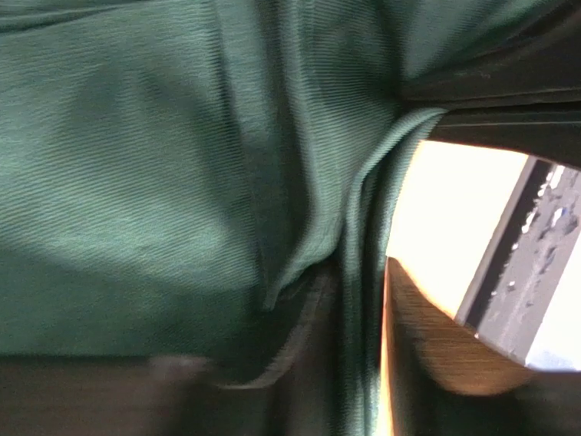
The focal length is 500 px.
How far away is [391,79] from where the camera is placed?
0.127 m

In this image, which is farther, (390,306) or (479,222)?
(479,222)

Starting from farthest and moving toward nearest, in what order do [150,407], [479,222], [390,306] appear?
[479,222] → [390,306] → [150,407]

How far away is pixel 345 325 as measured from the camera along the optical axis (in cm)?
12.4

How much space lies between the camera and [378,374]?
13.0cm

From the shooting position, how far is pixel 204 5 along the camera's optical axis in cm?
9.8

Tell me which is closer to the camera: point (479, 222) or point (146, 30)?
point (146, 30)

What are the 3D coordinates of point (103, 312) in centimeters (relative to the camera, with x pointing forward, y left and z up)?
(10.6, 3.7, -1.9)

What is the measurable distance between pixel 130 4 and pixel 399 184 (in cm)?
7.3

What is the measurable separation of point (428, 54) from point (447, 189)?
0.263 feet

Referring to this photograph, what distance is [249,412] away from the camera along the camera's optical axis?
0.045m

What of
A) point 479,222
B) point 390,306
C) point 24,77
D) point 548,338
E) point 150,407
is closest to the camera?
point 150,407

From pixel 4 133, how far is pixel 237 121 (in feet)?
0.142

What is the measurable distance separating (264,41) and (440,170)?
10.1 centimetres

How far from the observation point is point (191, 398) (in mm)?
34

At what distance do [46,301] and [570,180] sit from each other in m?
0.311

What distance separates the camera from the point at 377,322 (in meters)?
0.127

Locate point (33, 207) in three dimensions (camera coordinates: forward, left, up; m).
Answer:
(0.091, 0.043, 0.002)

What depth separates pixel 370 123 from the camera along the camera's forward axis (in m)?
0.125

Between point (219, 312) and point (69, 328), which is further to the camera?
point (219, 312)

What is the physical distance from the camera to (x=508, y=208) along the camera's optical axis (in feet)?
0.909

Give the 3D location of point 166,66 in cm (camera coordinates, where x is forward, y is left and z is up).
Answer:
(9.9, 2.3, 2.9)
